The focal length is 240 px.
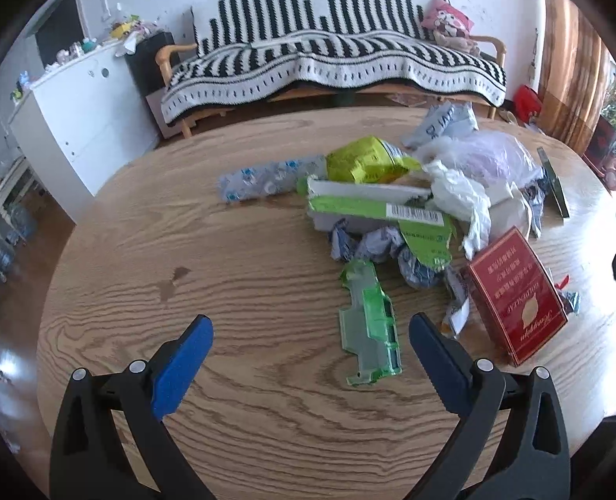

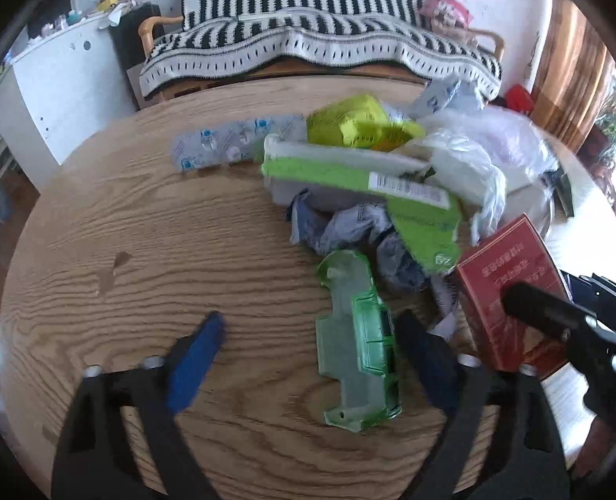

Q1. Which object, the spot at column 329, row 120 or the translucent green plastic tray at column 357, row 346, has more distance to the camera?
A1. the spot at column 329, row 120

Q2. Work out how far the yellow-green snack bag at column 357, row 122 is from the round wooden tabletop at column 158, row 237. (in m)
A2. 0.153 m

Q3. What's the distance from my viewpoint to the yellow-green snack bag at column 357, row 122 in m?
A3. 0.126 m

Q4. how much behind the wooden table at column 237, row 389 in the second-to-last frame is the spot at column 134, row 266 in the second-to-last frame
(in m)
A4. 0.069 m

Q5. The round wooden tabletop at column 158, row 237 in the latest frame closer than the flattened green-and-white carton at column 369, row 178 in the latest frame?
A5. no

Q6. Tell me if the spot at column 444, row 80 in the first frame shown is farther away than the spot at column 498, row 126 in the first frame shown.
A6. yes

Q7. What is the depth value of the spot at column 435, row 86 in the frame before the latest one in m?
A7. 0.751 m

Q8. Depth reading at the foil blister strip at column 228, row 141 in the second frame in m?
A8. 0.160 m

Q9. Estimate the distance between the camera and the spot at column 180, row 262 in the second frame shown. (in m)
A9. 0.137 m

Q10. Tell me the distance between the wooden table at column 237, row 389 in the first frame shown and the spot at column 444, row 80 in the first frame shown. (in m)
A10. 1.201 m

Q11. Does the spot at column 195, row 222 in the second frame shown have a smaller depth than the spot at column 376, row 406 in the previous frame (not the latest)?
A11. no

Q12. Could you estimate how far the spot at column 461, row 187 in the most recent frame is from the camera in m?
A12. 0.102 m

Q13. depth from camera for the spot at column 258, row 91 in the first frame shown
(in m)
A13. 0.791 m

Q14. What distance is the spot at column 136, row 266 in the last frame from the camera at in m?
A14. 0.136 m

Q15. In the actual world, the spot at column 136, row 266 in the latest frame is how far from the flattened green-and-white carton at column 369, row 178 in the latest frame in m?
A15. 0.158 m

